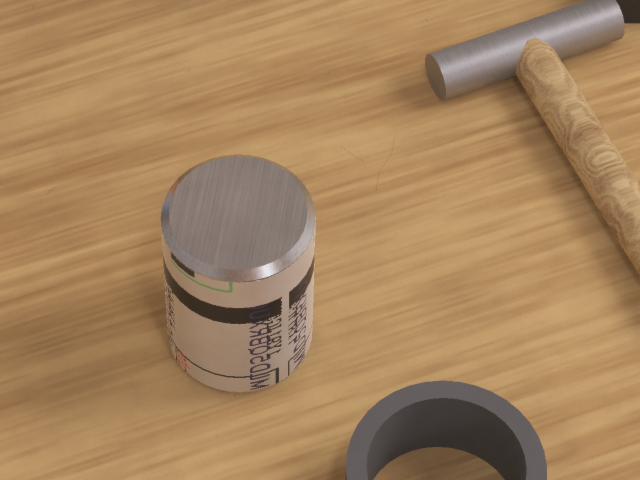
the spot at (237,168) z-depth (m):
1.2
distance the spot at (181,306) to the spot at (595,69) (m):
0.3
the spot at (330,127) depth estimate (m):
1.3
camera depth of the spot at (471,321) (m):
1.2
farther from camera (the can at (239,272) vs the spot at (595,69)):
spot at (595,69)
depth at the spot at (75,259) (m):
1.3
